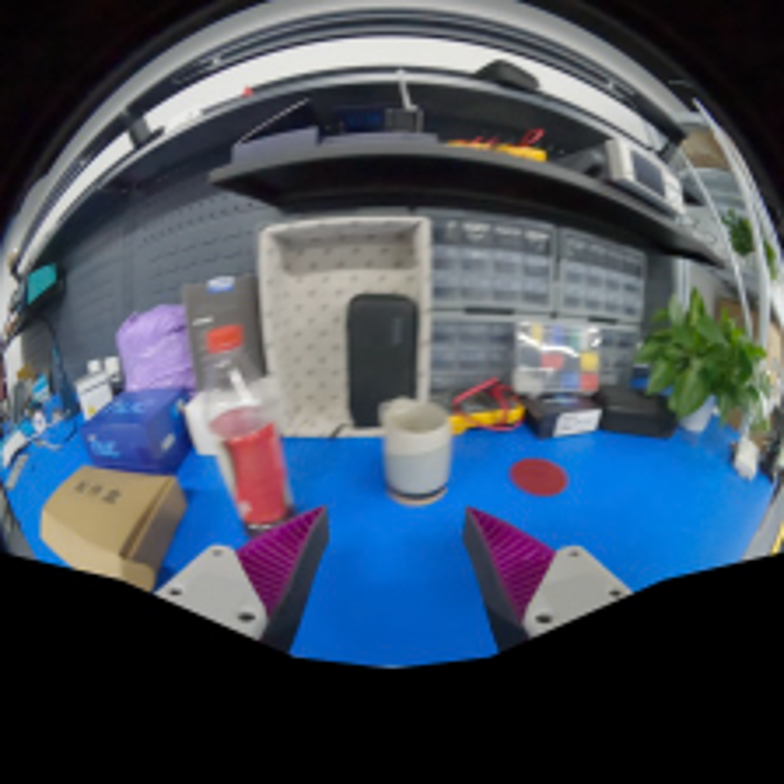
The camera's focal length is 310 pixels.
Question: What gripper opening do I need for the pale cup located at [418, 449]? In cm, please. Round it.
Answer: 7 cm

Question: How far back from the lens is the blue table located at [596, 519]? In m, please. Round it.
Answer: 0.30 m

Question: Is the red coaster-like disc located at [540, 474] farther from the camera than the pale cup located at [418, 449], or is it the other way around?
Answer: the red coaster-like disc

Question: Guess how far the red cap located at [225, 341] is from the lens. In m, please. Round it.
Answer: 0.24 m

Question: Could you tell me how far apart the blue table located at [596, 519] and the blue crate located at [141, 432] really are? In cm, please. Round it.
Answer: 66 cm

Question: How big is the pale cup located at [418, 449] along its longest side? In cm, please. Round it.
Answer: 12 cm

